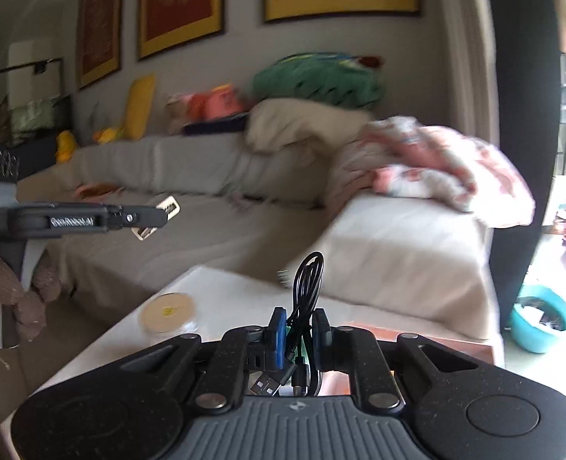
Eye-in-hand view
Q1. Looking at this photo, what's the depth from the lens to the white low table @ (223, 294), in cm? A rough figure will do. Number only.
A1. 51

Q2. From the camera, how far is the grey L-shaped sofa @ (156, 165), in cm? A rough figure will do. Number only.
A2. 138

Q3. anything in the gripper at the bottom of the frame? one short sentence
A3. Yes, it's holding a looped black cable.

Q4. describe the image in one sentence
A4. A black gripper holds a bundled black cable in front of a white table, with a sofa piled with fabric behind it and another robot arm at the left.

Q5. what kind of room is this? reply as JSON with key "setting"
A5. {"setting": "living room"}

